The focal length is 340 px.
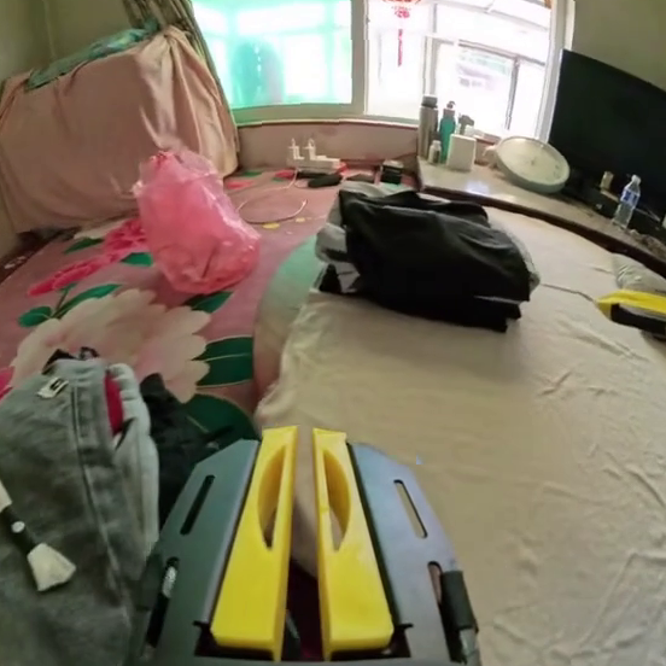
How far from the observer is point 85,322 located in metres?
0.752

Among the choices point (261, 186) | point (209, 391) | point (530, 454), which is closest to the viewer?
point (530, 454)

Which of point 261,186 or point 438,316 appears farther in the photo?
point 261,186

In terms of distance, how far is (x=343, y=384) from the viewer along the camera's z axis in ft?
1.489

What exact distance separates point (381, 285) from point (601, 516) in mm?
462

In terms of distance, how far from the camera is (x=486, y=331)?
0.561 m

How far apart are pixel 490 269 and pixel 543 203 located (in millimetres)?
973

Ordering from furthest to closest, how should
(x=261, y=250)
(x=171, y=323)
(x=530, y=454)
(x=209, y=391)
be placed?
(x=261, y=250) → (x=171, y=323) → (x=209, y=391) → (x=530, y=454)

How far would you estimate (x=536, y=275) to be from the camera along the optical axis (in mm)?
499

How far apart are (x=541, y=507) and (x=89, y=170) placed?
1.836 meters

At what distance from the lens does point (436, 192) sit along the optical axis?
44.99 inches

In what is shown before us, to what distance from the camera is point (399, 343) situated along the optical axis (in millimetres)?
522

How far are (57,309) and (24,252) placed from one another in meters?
0.851

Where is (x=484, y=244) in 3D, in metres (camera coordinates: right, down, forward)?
(0.240, -0.152, 0.526)

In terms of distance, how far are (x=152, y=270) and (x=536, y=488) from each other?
1028 mm

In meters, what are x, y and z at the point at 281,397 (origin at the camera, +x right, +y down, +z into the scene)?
(-0.066, 0.081, 0.429)

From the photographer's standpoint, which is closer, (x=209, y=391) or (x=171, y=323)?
(x=209, y=391)

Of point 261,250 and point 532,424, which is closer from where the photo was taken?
point 532,424

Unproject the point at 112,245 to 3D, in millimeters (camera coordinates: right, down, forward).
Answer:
(-792, -374, 1114)

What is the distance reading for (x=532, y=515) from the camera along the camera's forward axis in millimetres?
314

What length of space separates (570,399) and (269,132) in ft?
5.797

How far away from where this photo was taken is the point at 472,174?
4.424 feet

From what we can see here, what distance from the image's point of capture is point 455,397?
44.4 cm
